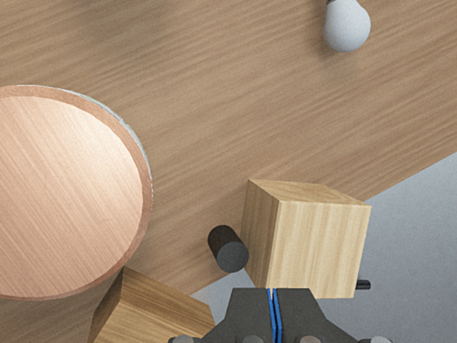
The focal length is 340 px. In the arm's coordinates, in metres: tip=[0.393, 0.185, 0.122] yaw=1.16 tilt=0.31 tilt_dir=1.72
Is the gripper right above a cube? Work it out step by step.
Cube: pixel (303, 237)
Going straight down, the gripper lands at: (209, 219)
Error right in the picture ≈ 0.032 m
Error up in the picture ≈ 0.004 m
Picture right, in the arm's axes = (cos(yaw), sin(yaw)) = (cos(1.16), sin(1.16)) = (0.399, 0.917)
Picture up, in the arm's axes = (-sin(yaw), cos(yaw)) = (-0.917, 0.399)
Move = error right × picture right + error up × picture up = 0.032 × (0.399, 0.917) + 0.004 × (-0.917, 0.399) = (0.009, 0.031) m
New position = tip + move = (0.393, 0.185) + (0.009, 0.031) = (0.402, 0.216) m
Length of the move = √(0.009² + 0.031²) = 0.032 m
Lined up (within 0.02 m)? 0.032 ≥ 0.02, so no
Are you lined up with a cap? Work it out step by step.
Cap: pixel (228, 249)
Going straight down, the gripper lands at: (209, 219)
Error right in the picture ≈ 0.003 m
Error up in the picture ≈ -0.007 m
Picture right, in the arm's axes = (cos(yaw), sin(yaw)) = (cos(1.16), sin(1.16)) = (0.399, 0.917)
Picture up, in the arm's axes = (-sin(yaw), cos(yaw)) = (-0.917, 0.399)
Move = error right × picture right + error up × picture up = 0.003 × (0.399, 0.917) + (-0.007) × (-0.917, 0.399) = (0.008, 0.000) m
New position = tip + move = (0.393, 0.185) + (0.008, 0.000) = (0.401, 0.185) m
Length of the move = √(0.008² + 0.000²) = 0.008 m
Lined up (within 0.02 m)? 0.008 < 0.02, so yes
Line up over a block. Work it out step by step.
Block: pixel (147, 312)
Going straight down, the gripper lands at: (209, 219)
Error right in the picture ≈ -0.036 m
Error up in the picture ≈ -0.029 m
Picture right, in the arm's axes = (cos(yaw), sin(yaw)) = (cos(1.16), sin(1.16)) = (0.399, 0.917)
Picture up, in the arm's axes = (-sin(yaw), cos(yaw)) = (-0.917, 0.399)
Move = error right × picture right + error up × picture up = -0.036 × (0.399, 0.917) + (-0.029) × (-0.917, 0.399) = (0.012, -0.045) m
New position = tip + move = (0.393, 0.185) + (0.012, -0.045) = (0.405, 0.140) m
Length of the move = √(0.012² + (-0.045)²) = 0.047 m
Lined up already (within 0.02 m)? 0.047 ≥ 0.02, so no
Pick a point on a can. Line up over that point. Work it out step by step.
Can: pixel (66, 192)
Going straight down, the gripper lands at: (209, 219)
Error right in the picture ≈ -0.063 m
Error up in the picture ≈ 0.028 m
Picture right, in the arm's axes = (cos(yaw), sin(yaw)) = (cos(1.16), sin(1.16)) = (0.399, 0.917)
Picture up, in the arm's axes = (-sin(yaw), cos(yaw)) = (-0.917, 0.399)
Move = error right × picture right + error up × picture up = -0.063 × (0.399, 0.917) + 0.028 × (-0.917, 0.399) = (-0.051, -0.047) m
New position = tip + move = (0.393, 0.185) + (-0.051, -0.047) = (0.342, 0.138) m
Length of the move = √((-0.051)² + (-0.047)²) = 0.069 m
Lined up already (within 0.02 m)? 0.069 ≥ 0.02, so no
